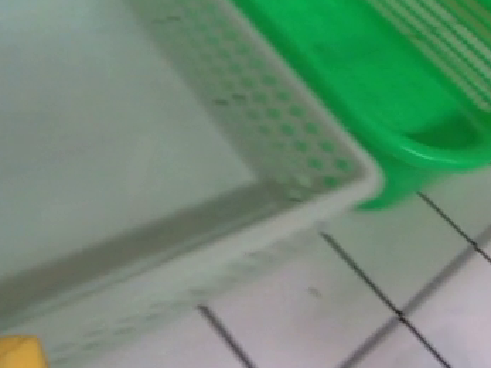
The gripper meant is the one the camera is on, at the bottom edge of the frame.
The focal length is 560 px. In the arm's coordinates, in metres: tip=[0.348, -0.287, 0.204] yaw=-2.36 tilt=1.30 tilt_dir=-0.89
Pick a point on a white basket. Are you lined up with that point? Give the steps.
White basket: at (89, 149)
Where the gripper would land if it went straight down: below the image
Gap right in the image: about -0.078 m
Gap up in the image: about 0.213 m
Image right, in the arm's axes = (cos(yaw), sin(yaw)) = (cos(-2.36), sin(-2.36)) = (-0.710, -0.704)
Image up, in the arm's axes = (-sin(yaw), cos(yaw)) = (0.704, -0.710)
Move = gap right * image right + gap up * image up = -0.078 * (-0.710, -0.704) + 0.213 * (0.704, -0.710) = (0.205, -0.096) m
New position = tip + move = (0.348, -0.287) + (0.205, -0.096) = (0.553, -0.383) m
Length of the move = sqrt(0.205^2 + (-0.096)^2) = 0.226 m
Lined up (within 0.02 m)? 0.226 >= 0.02, so no
